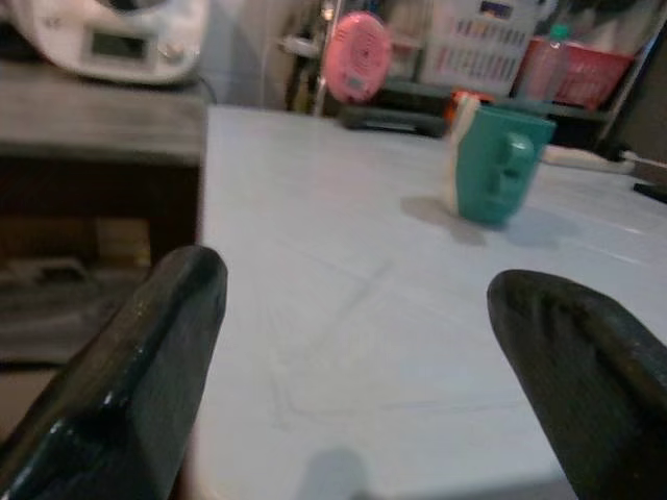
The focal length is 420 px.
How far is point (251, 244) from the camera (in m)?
0.28
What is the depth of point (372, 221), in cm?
34.4
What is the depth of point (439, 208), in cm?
39.9
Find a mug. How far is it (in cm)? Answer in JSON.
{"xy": [496, 143], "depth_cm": 32.7}
